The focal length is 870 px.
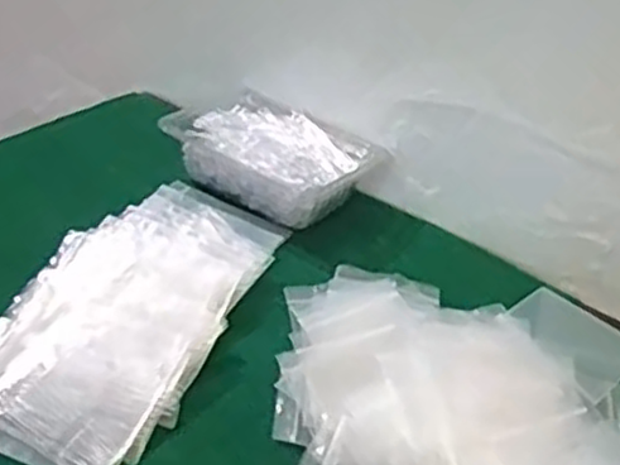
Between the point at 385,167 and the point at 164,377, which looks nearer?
the point at 164,377

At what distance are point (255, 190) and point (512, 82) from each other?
0.757 feet

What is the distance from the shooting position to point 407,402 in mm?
564

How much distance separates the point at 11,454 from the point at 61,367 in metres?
0.060

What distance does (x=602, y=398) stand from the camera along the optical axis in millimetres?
594

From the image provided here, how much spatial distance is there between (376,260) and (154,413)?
0.822 feet

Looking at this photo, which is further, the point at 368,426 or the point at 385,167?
the point at 385,167

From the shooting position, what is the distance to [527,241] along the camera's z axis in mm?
733

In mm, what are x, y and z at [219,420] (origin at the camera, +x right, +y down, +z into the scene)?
(-58, 116, 557)

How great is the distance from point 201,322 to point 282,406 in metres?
0.079

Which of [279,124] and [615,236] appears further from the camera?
[279,124]

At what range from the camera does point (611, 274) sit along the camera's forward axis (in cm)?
70.6

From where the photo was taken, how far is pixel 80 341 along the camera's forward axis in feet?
1.851

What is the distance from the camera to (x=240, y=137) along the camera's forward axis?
751 millimetres

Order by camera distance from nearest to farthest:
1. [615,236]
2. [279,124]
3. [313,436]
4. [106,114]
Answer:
1. [313,436]
2. [615,236]
3. [279,124]
4. [106,114]

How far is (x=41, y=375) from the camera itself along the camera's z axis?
0.544 metres

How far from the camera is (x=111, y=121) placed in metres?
0.839

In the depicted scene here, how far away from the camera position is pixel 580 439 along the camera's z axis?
0.566m

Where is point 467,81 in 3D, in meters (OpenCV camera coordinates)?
(0.133, -0.128, 0.736)

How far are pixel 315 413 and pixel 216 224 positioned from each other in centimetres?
21.4

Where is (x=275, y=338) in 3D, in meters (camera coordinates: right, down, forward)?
(-0.025, 0.073, 0.621)

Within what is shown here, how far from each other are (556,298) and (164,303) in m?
0.281

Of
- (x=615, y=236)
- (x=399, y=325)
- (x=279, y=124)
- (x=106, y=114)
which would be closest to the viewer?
(x=399, y=325)
